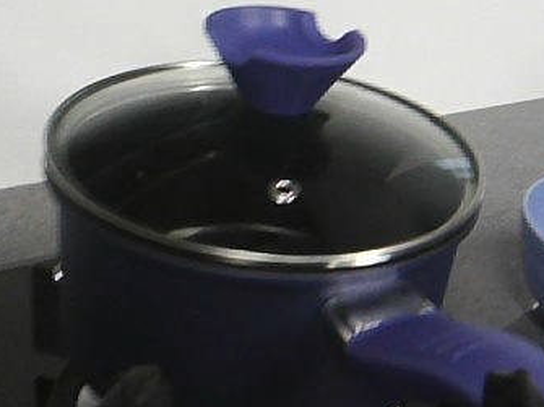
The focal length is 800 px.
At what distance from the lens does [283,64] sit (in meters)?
0.275

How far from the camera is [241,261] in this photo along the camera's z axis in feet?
0.794

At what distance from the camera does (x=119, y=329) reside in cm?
28.0

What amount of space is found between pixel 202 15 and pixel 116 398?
1.621 ft

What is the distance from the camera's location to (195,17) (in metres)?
0.566

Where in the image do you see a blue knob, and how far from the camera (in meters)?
[284, 60], 0.274 meters

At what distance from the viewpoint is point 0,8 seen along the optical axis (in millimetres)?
497

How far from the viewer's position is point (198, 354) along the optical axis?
10.41 inches

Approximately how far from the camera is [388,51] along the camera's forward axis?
0.676 m

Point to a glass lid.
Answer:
(267, 174)

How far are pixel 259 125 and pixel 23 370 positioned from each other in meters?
0.189

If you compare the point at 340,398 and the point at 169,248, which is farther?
the point at 340,398

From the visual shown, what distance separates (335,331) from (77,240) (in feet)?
0.314

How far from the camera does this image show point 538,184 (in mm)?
485

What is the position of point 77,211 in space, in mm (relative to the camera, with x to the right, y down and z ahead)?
(-63, 3, 268)

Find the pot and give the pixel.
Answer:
[234, 346]

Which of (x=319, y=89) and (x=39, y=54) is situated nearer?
(x=319, y=89)

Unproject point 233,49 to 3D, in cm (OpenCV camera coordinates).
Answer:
(-1.4, -5.5, 28.5)

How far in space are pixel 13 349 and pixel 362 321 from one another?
0.239 m

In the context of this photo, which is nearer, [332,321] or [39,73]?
[332,321]
